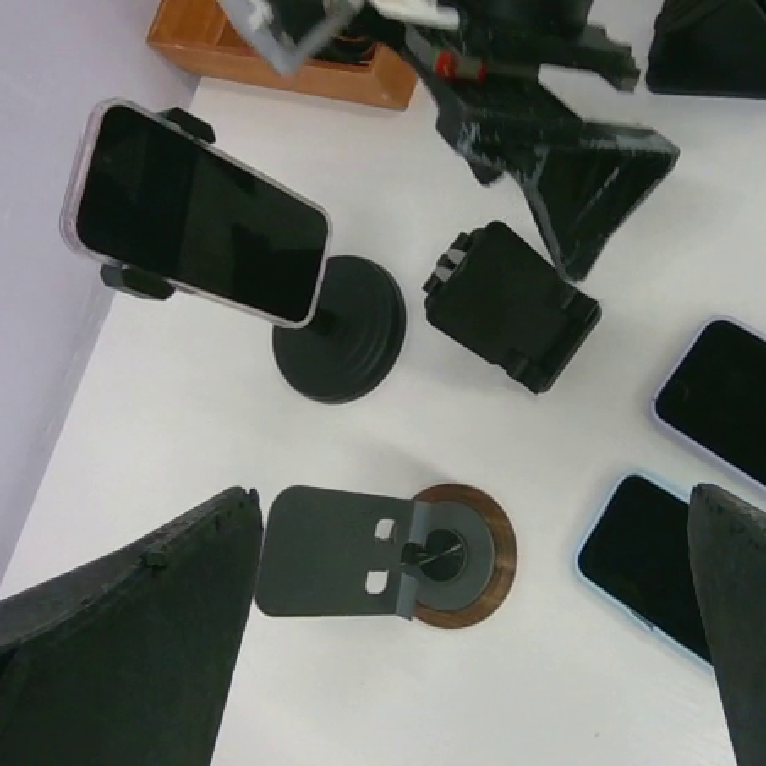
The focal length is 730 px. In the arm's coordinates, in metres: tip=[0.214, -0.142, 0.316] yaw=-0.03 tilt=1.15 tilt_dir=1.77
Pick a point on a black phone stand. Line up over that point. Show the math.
Black phone stand: at (337, 355)
Where the gripper would land: (716, 538)
Offset right in the picture ≈ -0.253 m
Offset up in the picture ≈ 0.135 m
Picture right, in the arm's axes = (cos(yaw), sin(yaw)) = (cos(-0.03), sin(-0.03)) = (1.000, -0.030)
Picture up, in the arm's axes = (-sin(yaw), cos(yaw)) = (0.030, 1.000)
Move = offset right * picture right + offset up * picture up = -0.253 * (1.000, -0.030) + 0.135 * (0.030, 1.000) = (-0.249, 0.143) m
Target = tip + move = (0.214, -0.142) + (-0.249, 0.143) = (-0.035, 0.001) m
Length of the move = sqrt((-0.249)^2 + 0.143^2) = 0.287 m
Lined up already (within 0.02 m)? 0.287 >= 0.02, so no
